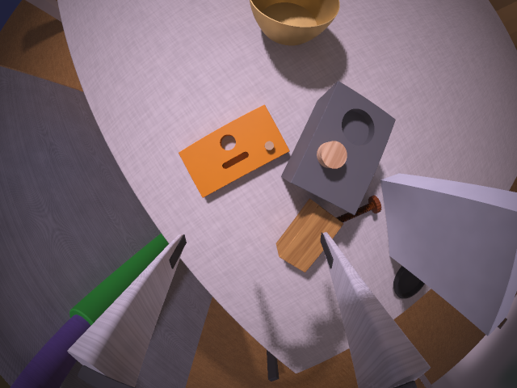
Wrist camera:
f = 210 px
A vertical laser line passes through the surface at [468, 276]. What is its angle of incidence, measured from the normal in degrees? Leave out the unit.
90
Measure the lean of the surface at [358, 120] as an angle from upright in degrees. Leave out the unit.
90
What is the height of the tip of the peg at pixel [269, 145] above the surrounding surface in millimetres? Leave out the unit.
6
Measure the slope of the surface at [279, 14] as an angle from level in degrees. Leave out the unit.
0
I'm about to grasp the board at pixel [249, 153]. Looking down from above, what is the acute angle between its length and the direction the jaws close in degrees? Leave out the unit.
26
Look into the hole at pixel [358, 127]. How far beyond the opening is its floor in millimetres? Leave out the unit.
12
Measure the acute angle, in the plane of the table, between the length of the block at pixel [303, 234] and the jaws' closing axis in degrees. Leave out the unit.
53
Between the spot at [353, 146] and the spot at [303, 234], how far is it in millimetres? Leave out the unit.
105
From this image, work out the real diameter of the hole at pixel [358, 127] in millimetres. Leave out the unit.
35
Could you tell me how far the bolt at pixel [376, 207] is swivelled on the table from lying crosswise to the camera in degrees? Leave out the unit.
21
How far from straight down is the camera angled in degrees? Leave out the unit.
9
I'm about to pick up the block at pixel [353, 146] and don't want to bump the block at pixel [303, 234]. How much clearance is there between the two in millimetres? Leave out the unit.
8
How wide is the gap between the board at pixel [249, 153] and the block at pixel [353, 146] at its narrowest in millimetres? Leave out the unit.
5
